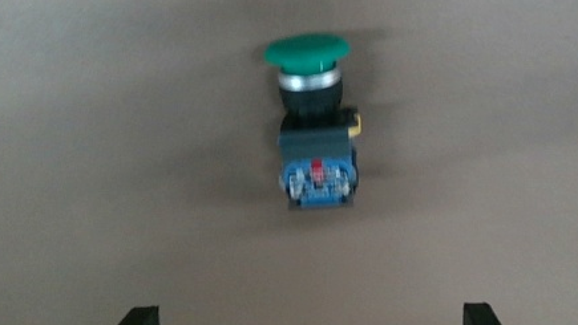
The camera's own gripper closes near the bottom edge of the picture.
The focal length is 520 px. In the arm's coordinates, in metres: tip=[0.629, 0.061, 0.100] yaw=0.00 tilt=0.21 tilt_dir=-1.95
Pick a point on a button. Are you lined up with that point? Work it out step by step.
Button: at (312, 125)
Spot straight below the gripper: (336, 193)
Offset right in the image ≈ -0.010 m
Offset up in the image ≈ 0.034 m
Image right, in the arm's axes = (cos(yaw), sin(yaw)) = (cos(0.00), sin(0.00)) = (1.000, 0.000)
Image up, in the arm's axes = (-sin(yaw), cos(yaw)) = (0.000, 1.000)
Move = offset right × image right + offset up × image up = -0.010 × (1.000, 0.000) + 0.034 × (0.000, 1.000) = (-0.010, 0.034) m
Target = tip + move = (0.629, 0.061) + (-0.010, 0.034) = (0.619, 0.095) m
Length of the move = √((-0.010)² + 0.034²) = 0.035 m
Lined up (within 0.02 m)? 0.035 ≥ 0.02, so no
